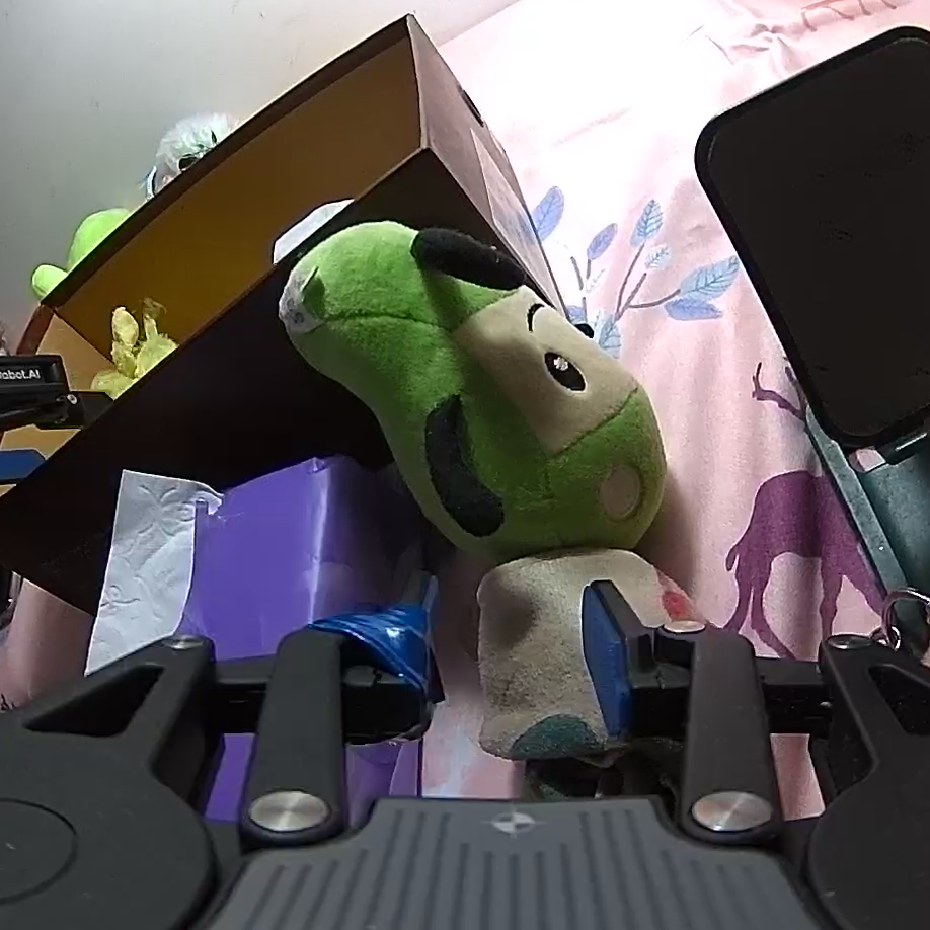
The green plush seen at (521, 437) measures seven centimetres across.
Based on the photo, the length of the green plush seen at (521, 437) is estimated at thirteen centimetres.
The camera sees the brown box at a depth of forty-three centimetres.
